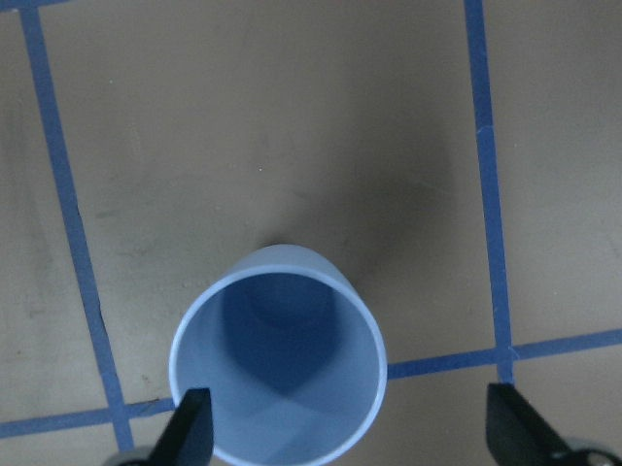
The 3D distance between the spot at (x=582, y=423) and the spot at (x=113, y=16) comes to 36 cm.
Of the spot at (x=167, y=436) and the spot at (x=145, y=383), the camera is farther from the spot at (x=145, y=383).
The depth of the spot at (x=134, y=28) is 24 cm.
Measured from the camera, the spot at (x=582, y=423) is 28 cm away.
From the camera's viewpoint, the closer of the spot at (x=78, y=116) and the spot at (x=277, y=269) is the spot at (x=277, y=269).
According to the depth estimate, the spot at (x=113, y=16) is 24 cm from the camera.
